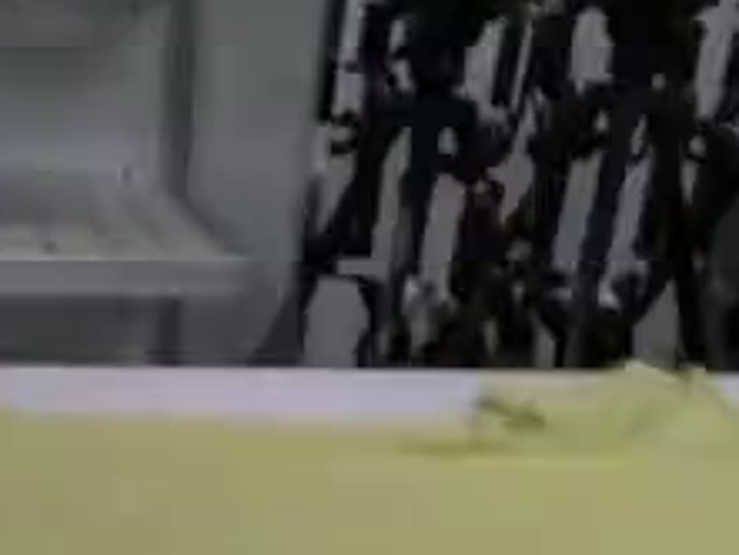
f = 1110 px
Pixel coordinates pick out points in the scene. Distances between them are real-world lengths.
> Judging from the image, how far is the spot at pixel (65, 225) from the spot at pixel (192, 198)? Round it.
Roughly 0.2 metres.
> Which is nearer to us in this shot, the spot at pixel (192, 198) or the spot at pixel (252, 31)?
The spot at pixel (252, 31) is nearer the lens.
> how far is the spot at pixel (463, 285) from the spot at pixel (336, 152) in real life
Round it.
Just about 0.3 metres.
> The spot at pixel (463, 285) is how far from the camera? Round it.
About 1.2 metres from the camera.
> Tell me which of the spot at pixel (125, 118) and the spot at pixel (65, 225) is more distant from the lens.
The spot at pixel (125, 118) is more distant.
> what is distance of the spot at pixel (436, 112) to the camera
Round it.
About 1.3 metres.
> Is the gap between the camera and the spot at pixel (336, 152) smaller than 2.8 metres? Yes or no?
Yes.
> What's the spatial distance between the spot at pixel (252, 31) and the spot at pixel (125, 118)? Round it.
I'd say 0.3 metres.
